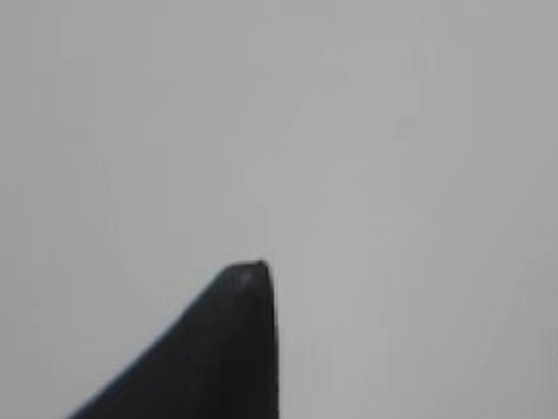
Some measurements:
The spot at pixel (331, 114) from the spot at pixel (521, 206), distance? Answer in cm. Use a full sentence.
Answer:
The distance of the spot at pixel (331, 114) from the spot at pixel (521, 206) is about 8.4 cm.
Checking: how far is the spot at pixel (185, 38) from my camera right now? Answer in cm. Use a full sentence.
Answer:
Looking through the camera, the spot at pixel (185, 38) is about 40.6 cm away.
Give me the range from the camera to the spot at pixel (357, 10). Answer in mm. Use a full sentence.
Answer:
From where the picture was taken, the spot at pixel (357, 10) is about 411 mm away.
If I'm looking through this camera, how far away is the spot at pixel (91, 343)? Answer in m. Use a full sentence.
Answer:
From the viewpoint of this photo, the spot at pixel (91, 343) is 0.344 m away.
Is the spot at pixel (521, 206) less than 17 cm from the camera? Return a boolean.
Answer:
false
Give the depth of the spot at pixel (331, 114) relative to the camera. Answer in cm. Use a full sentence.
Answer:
From where the picture was taken, the spot at pixel (331, 114) is about 38.5 cm away.
